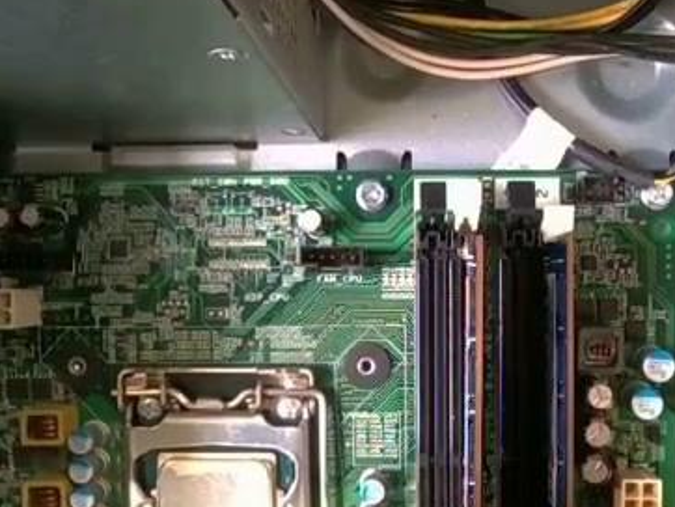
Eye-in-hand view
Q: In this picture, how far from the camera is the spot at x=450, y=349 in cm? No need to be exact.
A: Approximately 16 cm.
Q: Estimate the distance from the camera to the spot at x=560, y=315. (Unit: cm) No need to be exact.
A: Approximately 16 cm.
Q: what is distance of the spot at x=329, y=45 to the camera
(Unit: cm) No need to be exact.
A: Approximately 20 cm.
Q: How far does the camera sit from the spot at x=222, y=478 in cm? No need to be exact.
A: Approximately 19 cm.
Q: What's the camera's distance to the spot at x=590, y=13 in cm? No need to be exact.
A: Approximately 19 cm.
